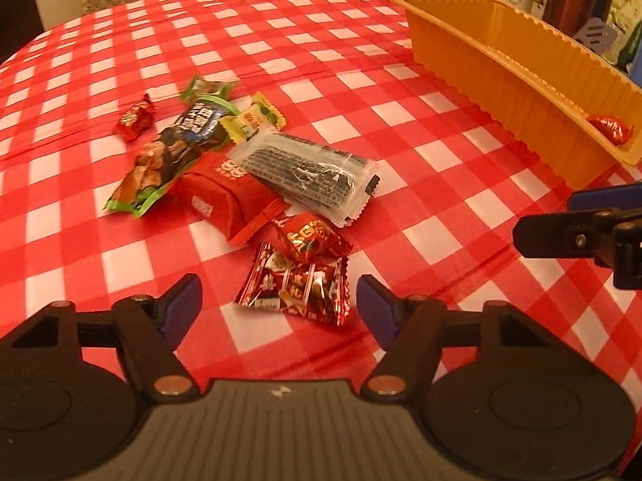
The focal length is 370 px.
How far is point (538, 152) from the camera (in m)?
0.242
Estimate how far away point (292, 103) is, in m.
0.286
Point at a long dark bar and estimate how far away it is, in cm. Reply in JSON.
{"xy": [170, 154], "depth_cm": 21.7}
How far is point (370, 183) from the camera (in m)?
0.202
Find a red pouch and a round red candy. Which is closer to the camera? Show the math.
Red pouch: at (227, 190), depth: about 19.2 cm
Round red candy: at (311, 236), depth: about 17.2 cm
Depths: 17.2 < 19.2
Closer: round red candy
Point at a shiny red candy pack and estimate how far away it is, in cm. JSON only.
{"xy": [296, 289], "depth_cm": 16.3}
